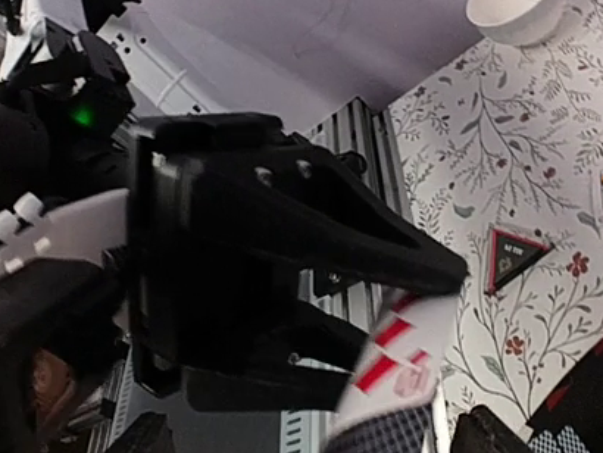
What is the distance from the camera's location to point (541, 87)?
1.493 feet

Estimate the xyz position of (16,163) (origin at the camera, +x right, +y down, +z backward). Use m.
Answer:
(-0.108, -0.022, -0.169)

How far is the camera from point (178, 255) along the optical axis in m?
0.15

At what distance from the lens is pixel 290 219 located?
0.432 feet

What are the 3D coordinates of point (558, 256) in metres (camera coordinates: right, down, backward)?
(0.198, 0.027, -0.355)

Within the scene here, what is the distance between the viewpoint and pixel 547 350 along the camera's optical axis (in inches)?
12.69

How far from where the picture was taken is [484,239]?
0.42 m

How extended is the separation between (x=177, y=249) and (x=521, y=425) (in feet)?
0.92

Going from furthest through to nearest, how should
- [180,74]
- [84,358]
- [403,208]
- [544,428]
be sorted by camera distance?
[403,208], [180,74], [544,428], [84,358]

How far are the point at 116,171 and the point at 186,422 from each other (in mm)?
477

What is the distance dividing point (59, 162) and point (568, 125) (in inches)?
16.16

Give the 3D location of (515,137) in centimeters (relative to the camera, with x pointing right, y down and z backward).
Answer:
(20.8, -8.4, -45.2)

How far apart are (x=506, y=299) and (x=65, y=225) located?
33.5cm

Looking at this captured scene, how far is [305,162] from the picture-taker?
162mm

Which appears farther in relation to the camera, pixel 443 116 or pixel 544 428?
pixel 443 116

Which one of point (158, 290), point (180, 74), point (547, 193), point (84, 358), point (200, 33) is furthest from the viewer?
point (200, 33)

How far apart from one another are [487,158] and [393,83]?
0.898 feet

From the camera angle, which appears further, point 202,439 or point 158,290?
point 202,439

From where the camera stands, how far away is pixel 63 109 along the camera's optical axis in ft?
0.72

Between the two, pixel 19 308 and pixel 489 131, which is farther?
pixel 489 131

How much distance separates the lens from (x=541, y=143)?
42.1 centimetres

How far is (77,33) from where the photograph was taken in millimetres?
237

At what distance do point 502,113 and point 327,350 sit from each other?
393mm
